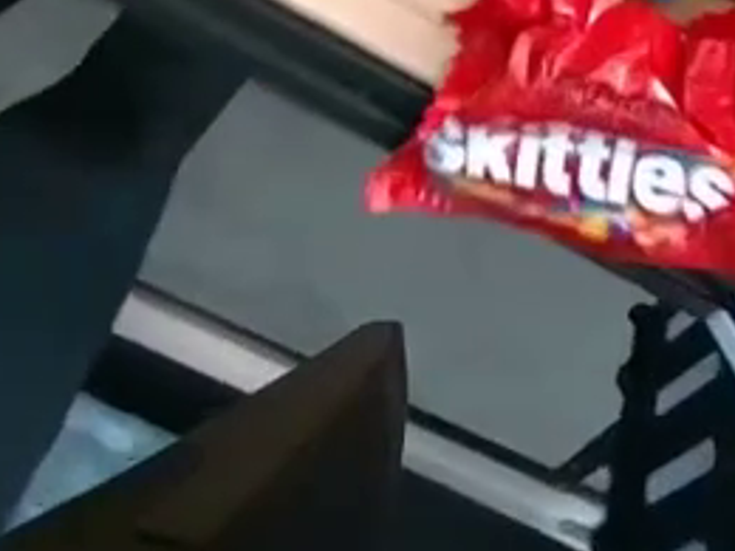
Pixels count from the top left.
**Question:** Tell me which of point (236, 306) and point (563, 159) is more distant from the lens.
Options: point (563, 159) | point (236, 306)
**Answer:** point (236, 306)

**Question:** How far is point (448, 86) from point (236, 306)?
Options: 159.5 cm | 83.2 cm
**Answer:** 159.5 cm

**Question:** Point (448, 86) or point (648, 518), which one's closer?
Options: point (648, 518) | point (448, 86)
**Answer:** point (448, 86)

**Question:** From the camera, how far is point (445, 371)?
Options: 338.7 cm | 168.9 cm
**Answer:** 168.9 cm

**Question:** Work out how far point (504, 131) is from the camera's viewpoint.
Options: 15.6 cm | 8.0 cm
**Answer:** 15.6 cm

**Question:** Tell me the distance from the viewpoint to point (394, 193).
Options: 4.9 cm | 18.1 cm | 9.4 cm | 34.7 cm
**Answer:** 18.1 cm

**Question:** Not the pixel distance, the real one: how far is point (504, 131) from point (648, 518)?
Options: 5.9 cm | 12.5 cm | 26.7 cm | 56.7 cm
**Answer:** 26.7 cm

